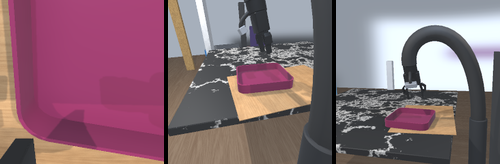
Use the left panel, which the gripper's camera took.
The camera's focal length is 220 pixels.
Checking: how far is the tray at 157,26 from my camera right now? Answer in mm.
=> Looks like 186 millimetres.
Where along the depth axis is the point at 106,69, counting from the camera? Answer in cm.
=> 21.7 centimetres, roughly.
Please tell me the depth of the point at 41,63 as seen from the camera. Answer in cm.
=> The point at 41,63 sits about 22.7 centimetres away.
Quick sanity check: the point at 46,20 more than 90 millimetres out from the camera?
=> yes
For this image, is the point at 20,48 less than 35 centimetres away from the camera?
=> yes
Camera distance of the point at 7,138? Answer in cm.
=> Approximately 29.5 centimetres.
